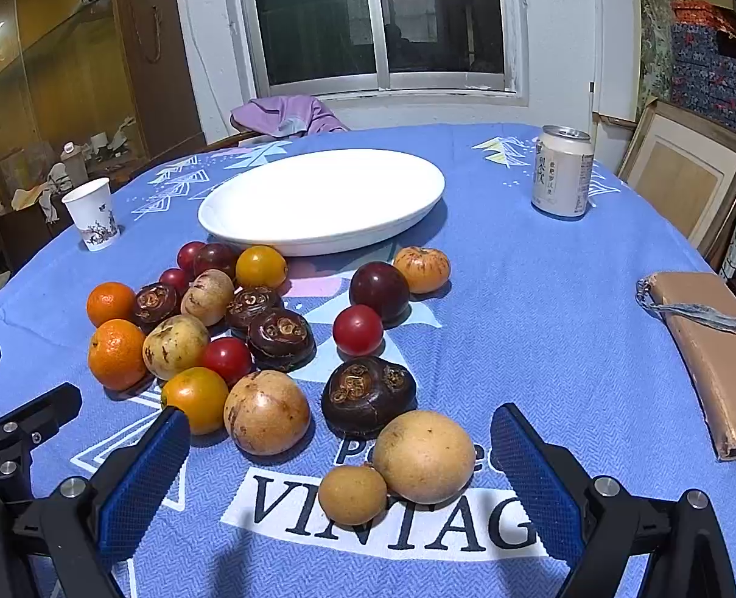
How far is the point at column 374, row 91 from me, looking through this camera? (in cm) around 140.1cm
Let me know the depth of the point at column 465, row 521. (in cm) around 13.8cm
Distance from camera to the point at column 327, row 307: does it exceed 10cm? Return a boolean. true
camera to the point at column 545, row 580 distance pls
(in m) around 0.108m
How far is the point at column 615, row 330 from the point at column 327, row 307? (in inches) around 8.2in
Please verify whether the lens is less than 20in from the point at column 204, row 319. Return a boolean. true
